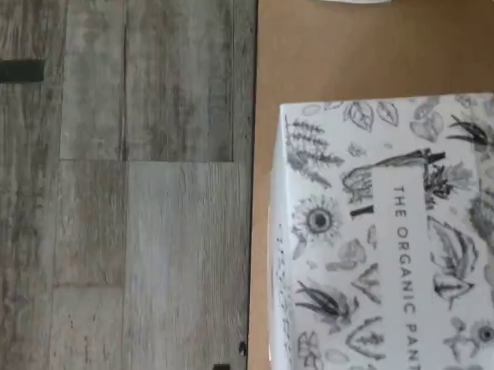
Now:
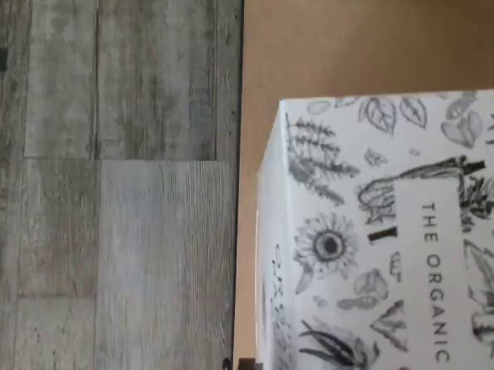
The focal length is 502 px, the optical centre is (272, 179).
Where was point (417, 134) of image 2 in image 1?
[390, 131]
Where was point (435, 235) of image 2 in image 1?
[403, 211]
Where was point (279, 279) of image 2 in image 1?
[281, 252]
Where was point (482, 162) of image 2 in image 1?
[443, 153]
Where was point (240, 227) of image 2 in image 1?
[254, 221]
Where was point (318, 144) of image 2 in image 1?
[311, 140]
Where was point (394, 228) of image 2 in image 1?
[371, 206]
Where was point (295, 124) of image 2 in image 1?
[292, 124]
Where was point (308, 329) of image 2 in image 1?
[302, 287]
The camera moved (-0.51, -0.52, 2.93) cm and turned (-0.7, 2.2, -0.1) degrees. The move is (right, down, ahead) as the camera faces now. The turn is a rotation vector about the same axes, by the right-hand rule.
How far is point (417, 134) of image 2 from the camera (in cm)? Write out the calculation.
In image 1: (390, 131)
Lens distortion: small
Corrected for the turn = (390, 131) rotated by (0.7, -2.2, 0.1) degrees = (370, 125)
Parallax in x = 370 - 417 = -47 px
Pixels from centre = 370 - 272 = 98 px
Depth = (focal length * move right - pixels from centre * move ahead) / parallax = (502 * (-0.51) - 98 * 2.93) / (-47) = (-256.02 - 287.14) / (-47) = -543.16 / (-47) = 11.6 cm
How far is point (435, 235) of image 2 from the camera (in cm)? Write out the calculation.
In image 1: (403, 211)
Lens distortion: small
Corrected for the turn = (403, 211) rotated by (0.7, -2.2, 0.1) degrees = (382, 205)
Parallax in x = 382 - 435 = -53 px
Pixels from centre = 382 - 272 = 110 px
Depth = (focal length * move right - pixels from centre * move ahead) / parallax = (502 * (-0.51) - 110 * 2.93) / (-53) = (-256.02 - 322.3) / (-53) = -578.32 / (-53) = 10.9 cm
